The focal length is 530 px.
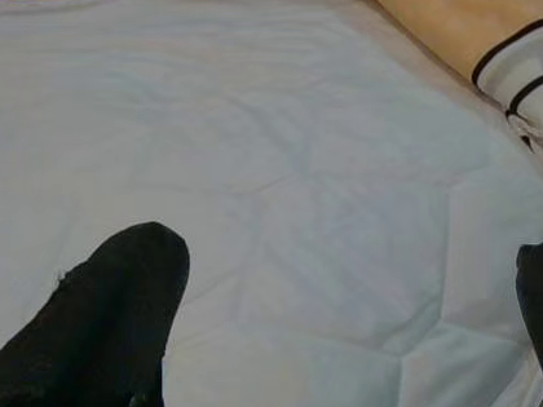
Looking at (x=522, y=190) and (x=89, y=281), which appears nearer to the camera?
(x=89, y=281)

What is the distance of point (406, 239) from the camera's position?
1.035ft

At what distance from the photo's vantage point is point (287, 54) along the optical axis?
1.468ft

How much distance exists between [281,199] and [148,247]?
25.1cm

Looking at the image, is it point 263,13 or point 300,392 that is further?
point 263,13

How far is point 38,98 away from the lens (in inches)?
17.85

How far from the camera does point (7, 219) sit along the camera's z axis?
360 millimetres

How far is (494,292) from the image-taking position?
30.7cm

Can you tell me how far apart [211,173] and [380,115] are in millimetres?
129

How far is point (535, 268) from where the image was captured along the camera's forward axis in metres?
0.093

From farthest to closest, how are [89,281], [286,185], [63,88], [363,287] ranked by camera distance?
[63,88] > [286,185] > [363,287] > [89,281]

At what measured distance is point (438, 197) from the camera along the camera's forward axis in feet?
1.086

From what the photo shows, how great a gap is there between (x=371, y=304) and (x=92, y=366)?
0.800ft

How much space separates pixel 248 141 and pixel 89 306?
0.315 meters

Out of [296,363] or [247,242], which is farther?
[247,242]

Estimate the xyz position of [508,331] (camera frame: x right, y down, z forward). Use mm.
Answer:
(142, 77, 305)

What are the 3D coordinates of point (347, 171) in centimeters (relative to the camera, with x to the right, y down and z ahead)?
(5.0, -2.1, 34.9)

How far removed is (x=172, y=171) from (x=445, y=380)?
22.1 centimetres

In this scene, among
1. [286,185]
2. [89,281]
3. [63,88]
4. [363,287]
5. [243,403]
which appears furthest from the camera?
[63,88]

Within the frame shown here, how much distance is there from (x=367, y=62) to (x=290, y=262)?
0.650 feet

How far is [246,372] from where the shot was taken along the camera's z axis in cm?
27.1

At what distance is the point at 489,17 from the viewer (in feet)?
1.246

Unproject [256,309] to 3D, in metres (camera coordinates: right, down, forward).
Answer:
(-0.008, 0.059, 0.291)
